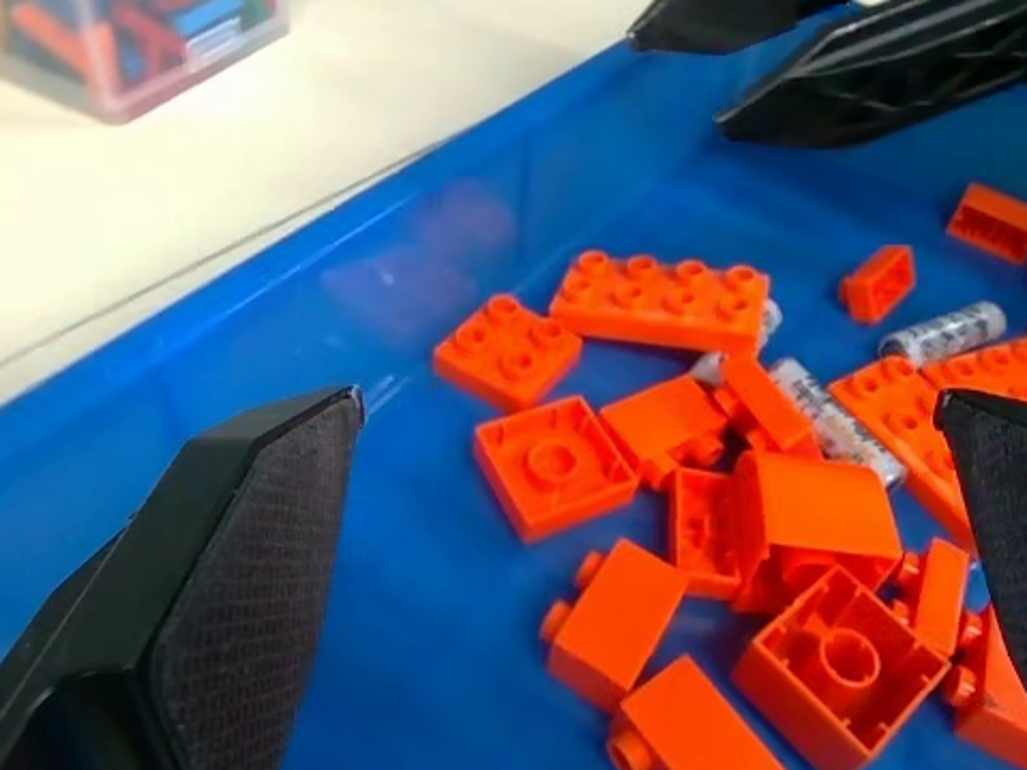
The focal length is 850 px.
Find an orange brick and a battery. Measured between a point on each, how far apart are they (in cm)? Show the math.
Orange brick: pixel (605, 635), depth ≈ 17.6 cm
Battery: pixel (972, 327), depth ≈ 26.8 cm
Gap in the image plane ≈ 13.9 cm
Depth gap = 26.8 − 17.6 = 9.2 cm
Distance = √(gap in the image plane² + depth gap²) = √(13.9² + 9.2²) = 16.7 cm
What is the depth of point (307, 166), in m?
0.313
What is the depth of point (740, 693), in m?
0.182
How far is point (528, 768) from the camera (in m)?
0.169
